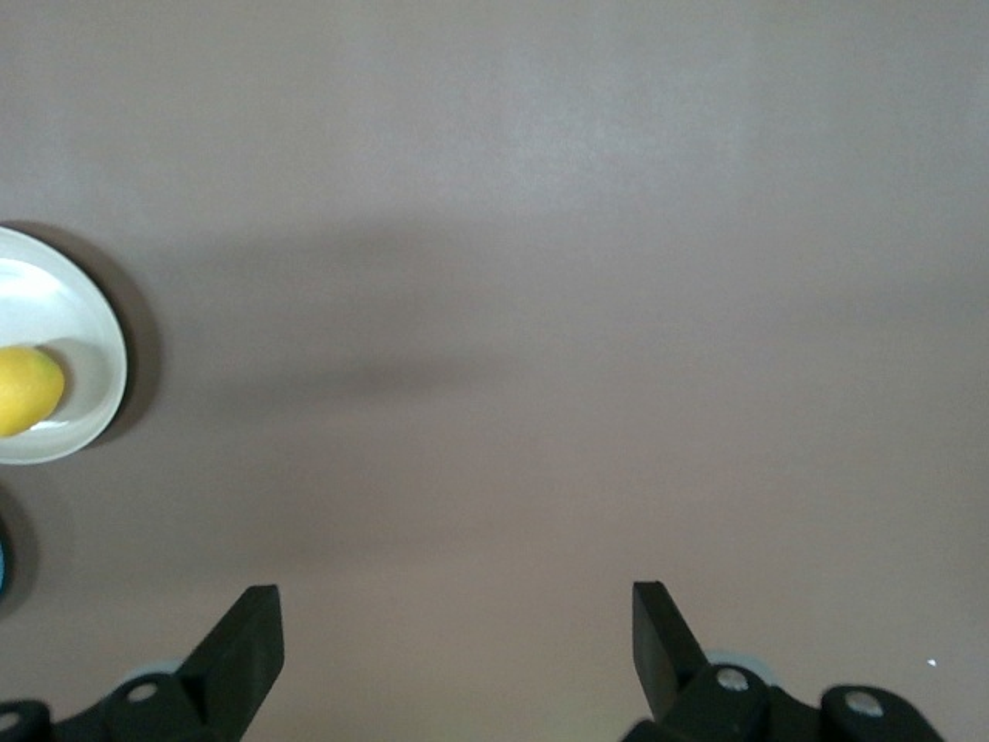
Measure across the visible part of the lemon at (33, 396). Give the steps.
Real size ≈ 6.3 cm
Edges: (33, 348), (33, 425)
Size in the image = 425 − 348 = 77 px
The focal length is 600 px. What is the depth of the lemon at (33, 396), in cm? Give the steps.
Depth = focal length × real size / size in the image = 600 × 6.3 / 77 = 49.1 cm
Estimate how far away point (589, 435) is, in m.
0.555
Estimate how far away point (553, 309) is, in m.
0.519
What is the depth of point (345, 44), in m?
0.453
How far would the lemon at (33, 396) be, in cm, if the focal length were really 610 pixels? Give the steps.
Depth = focal length × real size / size in the image = 610 × 6.3 / 77 = 49.9 cm
